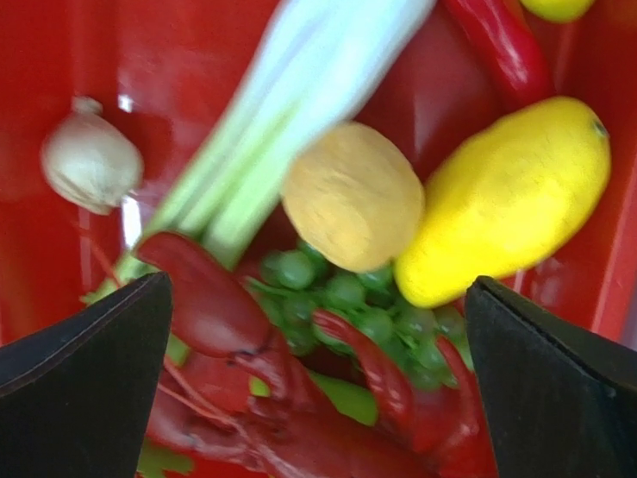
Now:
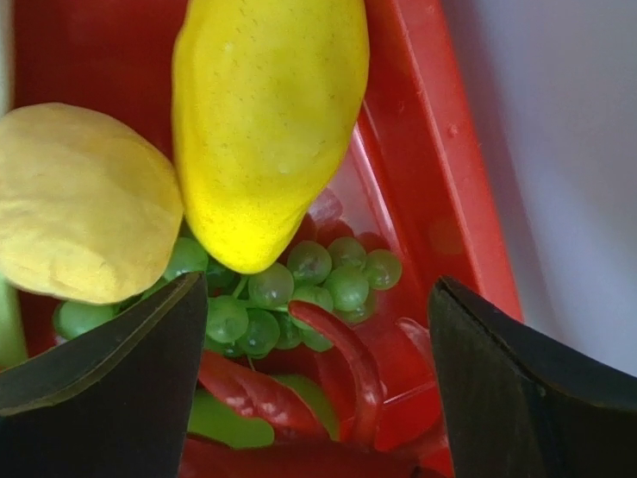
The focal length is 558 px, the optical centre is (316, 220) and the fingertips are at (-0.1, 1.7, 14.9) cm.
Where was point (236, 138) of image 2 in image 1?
[492, 212]
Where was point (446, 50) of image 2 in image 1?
out of view
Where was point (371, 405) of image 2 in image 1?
[462, 435]
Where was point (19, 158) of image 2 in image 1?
[358, 152]
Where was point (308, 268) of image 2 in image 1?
[447, 325]
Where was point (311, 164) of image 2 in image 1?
[523, 253]
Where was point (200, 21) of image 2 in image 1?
[508, 136]
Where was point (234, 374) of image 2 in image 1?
[382, 359]
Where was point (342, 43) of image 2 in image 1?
[587, 193]
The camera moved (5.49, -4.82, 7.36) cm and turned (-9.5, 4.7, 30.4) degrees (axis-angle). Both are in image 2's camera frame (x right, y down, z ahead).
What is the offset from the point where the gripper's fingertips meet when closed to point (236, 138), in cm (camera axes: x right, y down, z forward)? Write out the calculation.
Same point in image 1: (492, 212)
Lens distortion: small
Without the rotation = (492, 212) rotated by (9.5, -4.7, -30.4) degrees = (397, 46)
Disparity in x = 397 - 236 = 161 px
Pixels from centre = 397 - 316 = 81 px
Depth = (focal length · move right - pixels from centre · move ahead) / disparity = (558 · 5.49 - 81 · 7.36) / 161 = (3063.42 - 596.16) / 161 = 2467.26 / 161 = 15.3 cm
Right of the camera = (x - centre x) · depth / focal length = (236 - 316) · 15.3 / 558 = -2.2 cm
Down from the camera = (y - centre y) · depth / focal length = (138 - 220) · 15.3 / 558 = -2.2 cm
From the fingertips = (right, down, depth) - fingertips = (-2.2, -2.2, 15.3) - (-0.1, 1.7, 14.9) = (-2.1, -3.9, 0.4) cm
Is that point where the fingertips would close? no
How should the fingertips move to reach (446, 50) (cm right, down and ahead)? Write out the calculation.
Same point in image 1: out of view, so can't triangulate
Depth by eye ≈ 15.7 cm
Right of the camera = (x - centre x) · depth / focal length = (446 - 316) · 15.7 / 558 = 3.7 cm
Down from the camera = (y - centre y) · depth / focal length = (50 - 220) · 15.7 / 558 = -4.8 cm
From the fingertips = (right, down, depth) - fingertips = (3.7, -4.8, 15.7) - (-0.1, 1.7, 14.9) = (3.8, -6.5, 0.8) cm
Is that point where the fingertips would close? no
